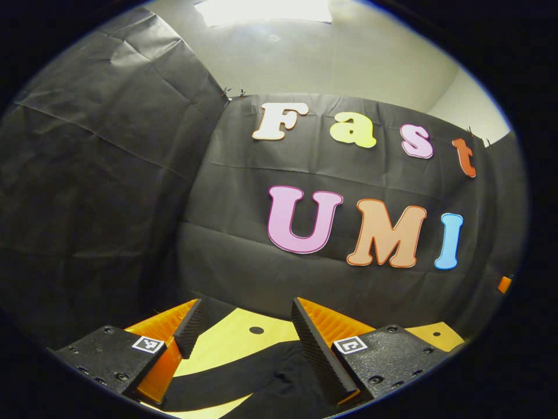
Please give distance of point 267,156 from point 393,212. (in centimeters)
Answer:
The straight-line distance between point 267,156 and point 393,212 is 64.6 centimetres.
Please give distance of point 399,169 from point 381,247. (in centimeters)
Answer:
The straight-line distance between point 399,169 and point 381,247 is 40.7 centimetres.
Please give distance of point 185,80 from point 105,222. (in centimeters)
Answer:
The straight-line distance between point 185,80 and point 105,222 is 79.9 centimetres.
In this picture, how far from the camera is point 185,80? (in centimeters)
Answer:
Point 185,80 is at a depth of 59.1 centimetres.
